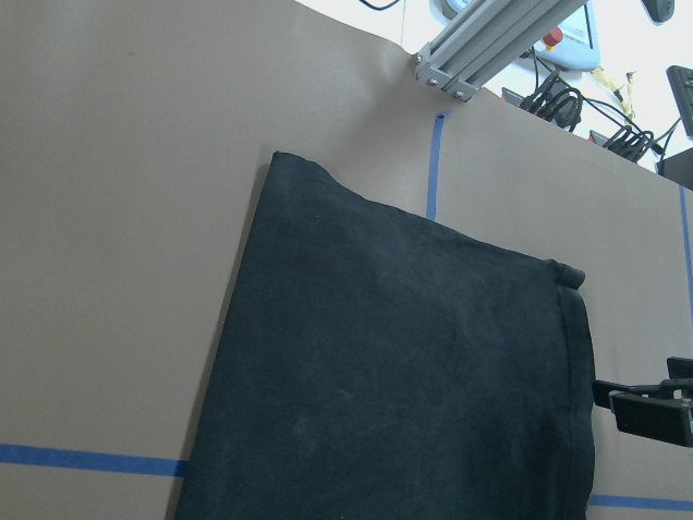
The camera is separated from the point at (70, 317) by 0.32 m.
The vector from the point at (144, 100) to the point at (336, 131) has a length of 0.16 m.
Depth-wise, of the point at (56, 466) and the point at (336, 131), the nearer is the point at (56, 466).
The camera sees the point at (144, 100) at a depth of 0.38 m.
The estimated distance from the point at (410, 80) to the point at (73, 458) is 0.43 m.
